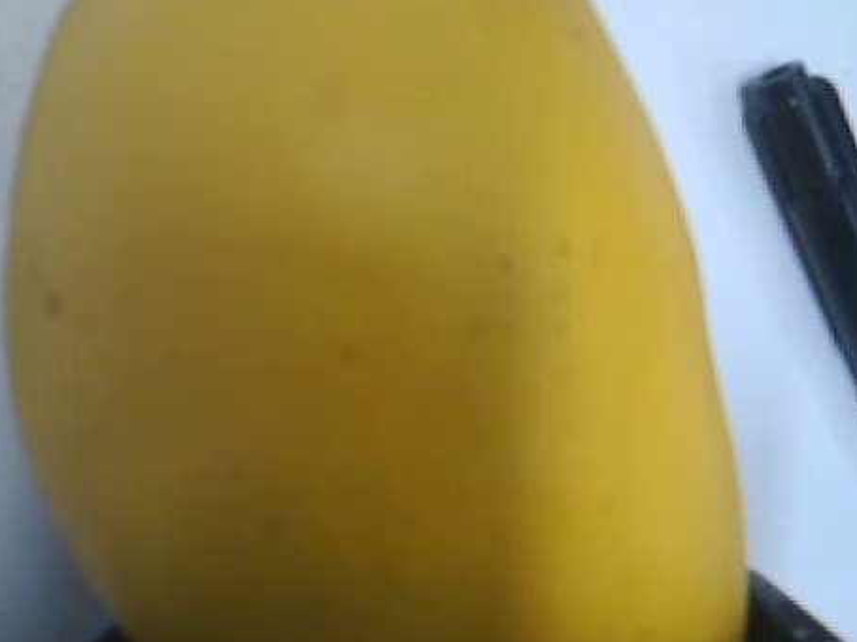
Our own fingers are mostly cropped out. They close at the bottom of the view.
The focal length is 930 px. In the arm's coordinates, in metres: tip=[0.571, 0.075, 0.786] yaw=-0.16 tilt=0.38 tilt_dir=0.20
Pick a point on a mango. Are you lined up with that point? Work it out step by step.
Mango: pixel (372, 403)
Going straight down, the gripper lands at: (463, 629)
Offset right in the picture ≈ -0.023 m
Offset up in the picture ≈ 0.042 m
Picture right, in the arm's axes = (cos(yaw), sin(yaw)) = (cos(-0.16), sin(-0.16)) = (0.987, -0.159)
Picture up, in the arm's axes = (-sin(yaw), cos(yaw)) = (0.159, 0.987)
Move = offset right × picture right + offset up × picture up = -0.023 × (0.987, -0.159) + 0.042 × (0.159, 0.987) = (-0.016, 0.045) m
New position = tip + move = (0.571, 0.075) + (-0.016, 0.045) = (0.555, 0.120) m
Distance to move = √((-0.016)² + 0.045²) = 0.048 m
Lined up (within 0.02 m)? 0.048 ≥ 0.02, so no
